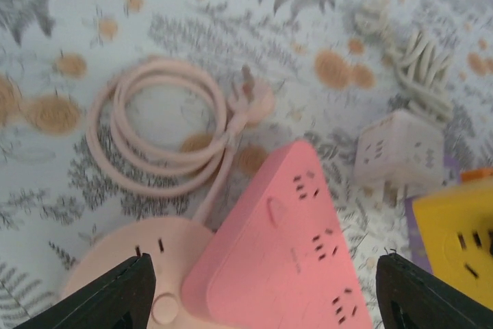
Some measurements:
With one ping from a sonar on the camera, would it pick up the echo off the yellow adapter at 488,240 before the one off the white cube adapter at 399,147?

Yes.

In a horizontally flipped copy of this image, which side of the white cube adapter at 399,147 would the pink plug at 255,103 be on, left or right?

Right.

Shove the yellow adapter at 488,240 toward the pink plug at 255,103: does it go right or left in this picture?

Left.

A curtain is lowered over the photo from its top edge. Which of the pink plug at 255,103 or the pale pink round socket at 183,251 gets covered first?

The pink plug.

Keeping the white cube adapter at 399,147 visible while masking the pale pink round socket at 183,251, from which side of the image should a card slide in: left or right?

Left.

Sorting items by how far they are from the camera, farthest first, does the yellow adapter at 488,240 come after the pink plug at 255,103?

Yes.

